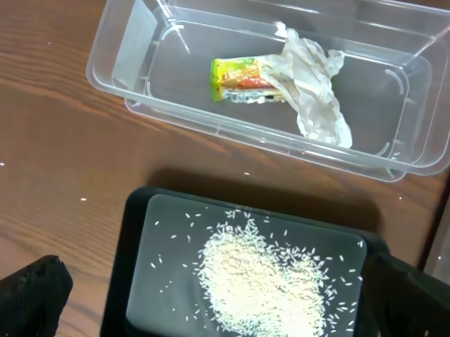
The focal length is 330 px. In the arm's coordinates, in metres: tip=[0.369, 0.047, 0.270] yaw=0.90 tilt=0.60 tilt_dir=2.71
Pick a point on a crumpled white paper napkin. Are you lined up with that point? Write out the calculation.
Crumpled white paper napkin: pixel (315, 90)
Where the gripper would land if lowered straight down: (249, 217)
Error right in the image ≈ 0.066 m
Error up in the image ≈ 0.125 m
Image right, in the arm's axes = (cos(yaw), sin(yaw)) = (cos(0.90), sin(0.90)) = (0.622, 0.783)
Image up, in the arm's axes = (-sin(yaw), cos(yaw)) = (-0.783, 0.622)
Move = error right × image right + error up × image up = 0.066 × (0.622, 0.783) + 0.125 × (-0.783, 0.622) = (-0.057, 0.129) m
Goal = tip + move = (0.369, 0.047) + (-0.057, 0.129) = (0.312, 0.176) m
Length of the move = √((-0.057)² + 0.129²) = 0.141 m
Lined up (within 0.02 m)? 0.141 ≥ 0.02, so no
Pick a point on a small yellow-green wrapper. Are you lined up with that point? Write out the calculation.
Small yellow-green wrapper: pixel (239, 80)
Where the gripper would land if lowered straight down: (249, 217)
Error right in the image ≈ -0.009 m
Error up in the image ≈ 0.148 m
Image right, in the arm's axes = (cos(yaw), sin(yaw)) = (cos(0.90), sin(0.90)) = (0.622, 0.783)
Image up, in the arm's axes = (-sin(yaw), cos(yaw)) = (-0.783, 0.622)
Move = error right × image right + error up × image up = -0.009 × (0.622, 0.783) + 0.148 × (-0.783, 0.622) = (-0.121, 0.085) m
Goal = tip + move = (0.369, 0.047) + (-0.121, 0.085) = (0.248, 0.132) m
Length of the move = √((-0.121)² + 0.085²) = 0.148 m
Lined up (within 0.02 m)? 0.148 ≥ 0.02, so no
